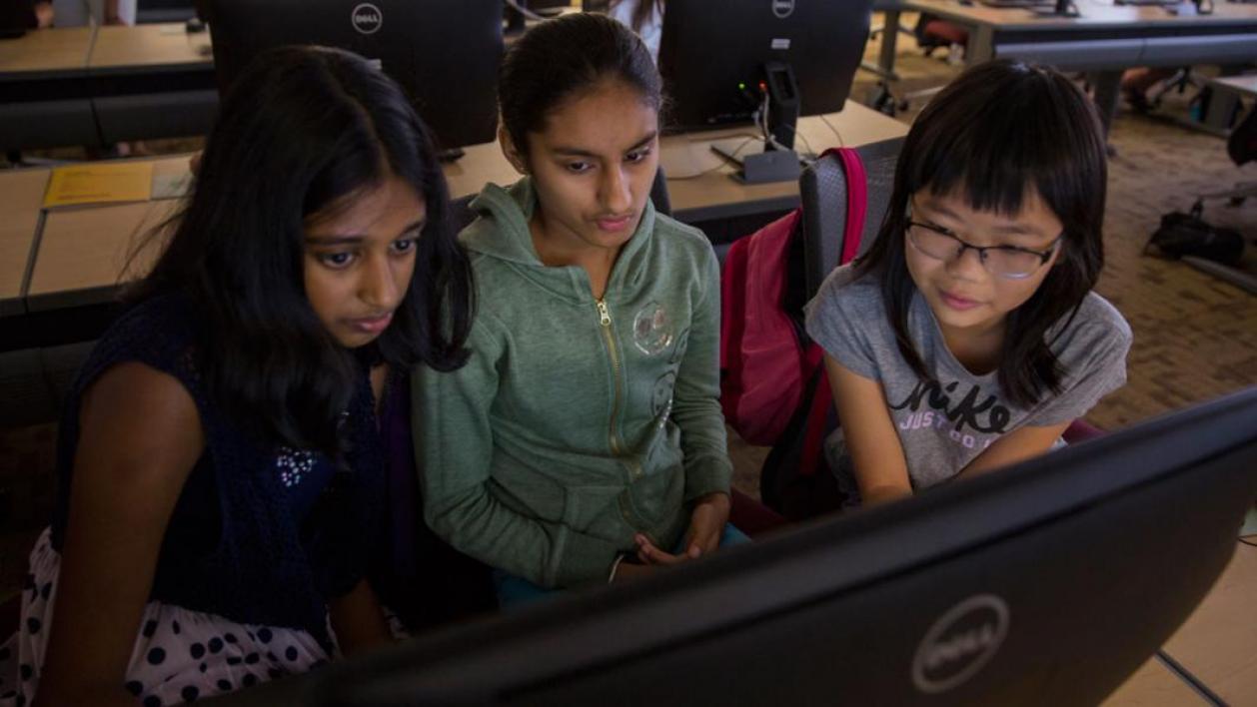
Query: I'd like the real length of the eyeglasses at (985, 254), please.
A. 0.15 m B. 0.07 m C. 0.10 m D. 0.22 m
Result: A
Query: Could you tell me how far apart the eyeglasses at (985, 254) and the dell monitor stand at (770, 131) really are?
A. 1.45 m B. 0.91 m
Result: B
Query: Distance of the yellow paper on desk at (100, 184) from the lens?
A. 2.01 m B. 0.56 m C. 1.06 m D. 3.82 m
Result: A
